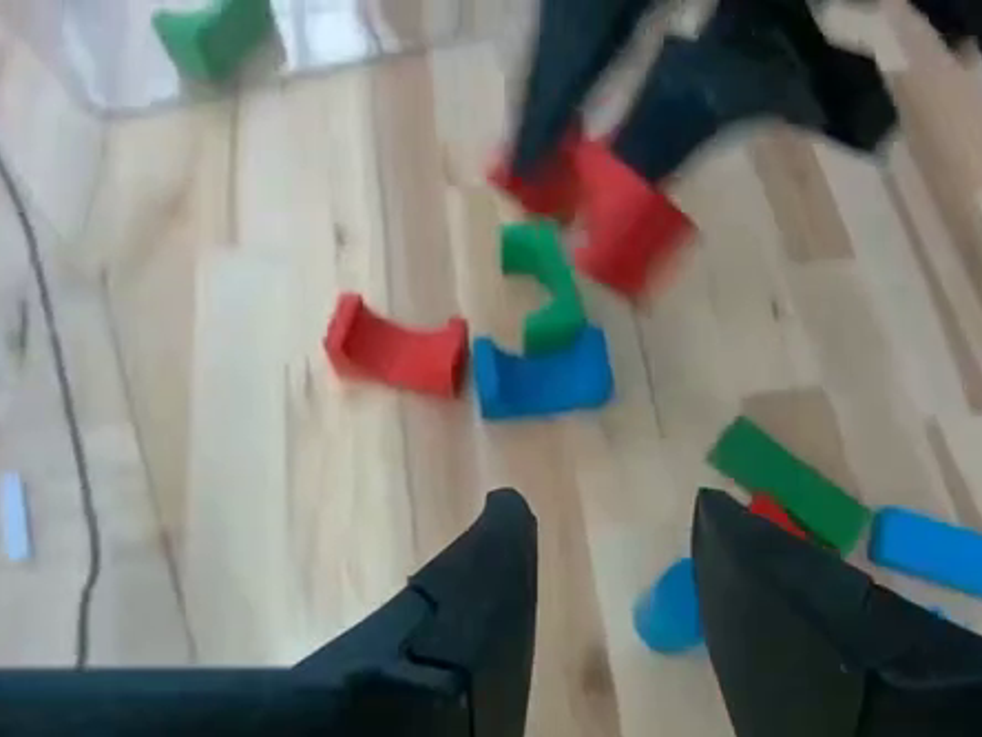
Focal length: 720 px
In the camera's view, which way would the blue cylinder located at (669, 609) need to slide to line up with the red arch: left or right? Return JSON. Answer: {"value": "left"}
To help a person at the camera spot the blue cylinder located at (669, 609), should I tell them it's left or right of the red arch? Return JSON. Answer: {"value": "right"}
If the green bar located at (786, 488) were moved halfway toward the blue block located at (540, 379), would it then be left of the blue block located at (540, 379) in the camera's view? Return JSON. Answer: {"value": "no"}
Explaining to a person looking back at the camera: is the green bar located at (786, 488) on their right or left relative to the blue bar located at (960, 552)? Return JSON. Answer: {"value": "right"}
